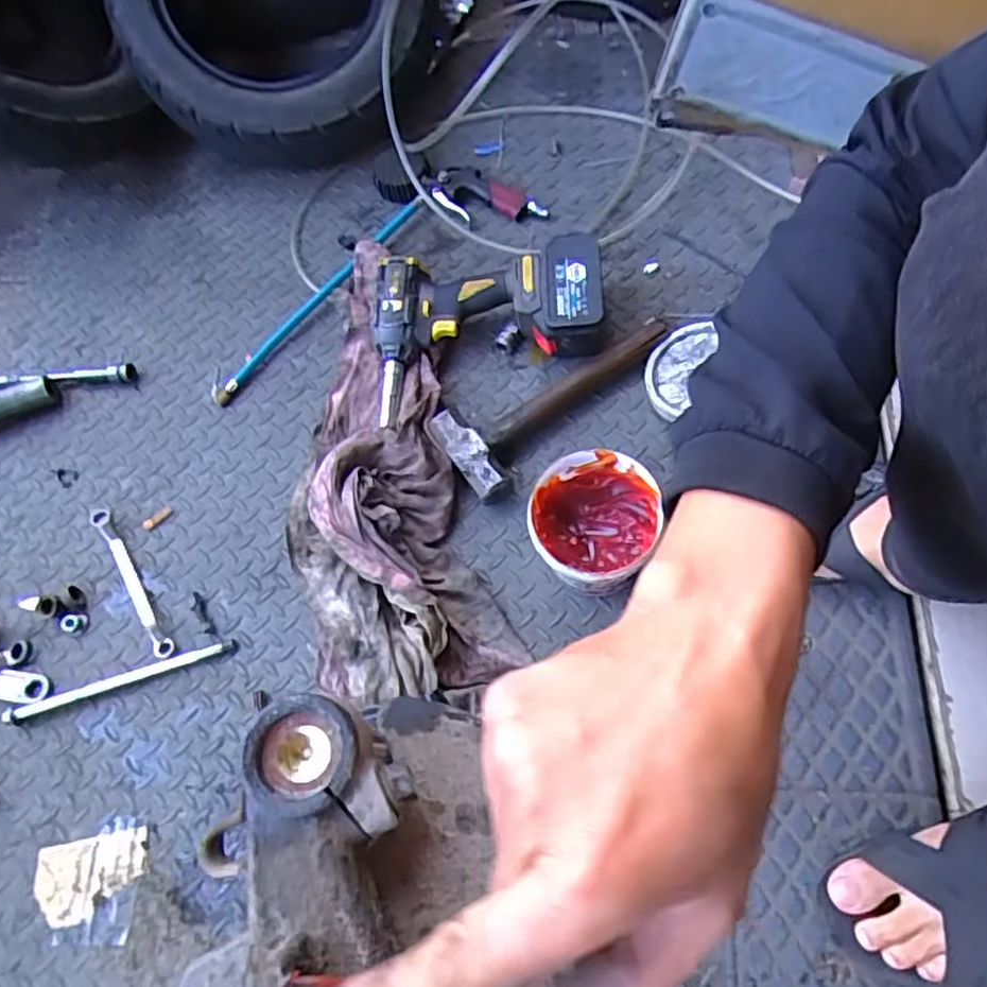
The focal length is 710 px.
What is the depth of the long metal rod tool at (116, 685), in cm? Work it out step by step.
Edges: (1, 722), (236, 643)
Real span parallel to the image plane ~ 25.0 cm
Span in pixels = sqrt((236 - 1)**2 + (722 - 643)**2) = 248 px
Depth = focal length * real span / span in pixels = 710 * 25.0 / 248 = 71.6 cm
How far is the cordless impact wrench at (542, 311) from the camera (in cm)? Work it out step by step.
Edges: (375, 344), (605, 314)
Real span parallel to the image plane ~ 25.5 cm
Span in pixels = sqrt((605 - 375)**2 + (344 - 314)**2) = 232 px
Depth = focal length * real span / span in pixels = 710 * 25.5 / 232 = 78.0 cm
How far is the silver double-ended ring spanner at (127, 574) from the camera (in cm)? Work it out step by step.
Edges: (96, 508), (168, 657)
Real span parallel to the image plane ~ 17.7 cm
Span in pixels = sqrt((168 - 96)**2 + (657 - 508)**2) = 165 px
Depth = focal length * real span / span in pixels = 710 * 17.7 / 165 = 76.2 cm
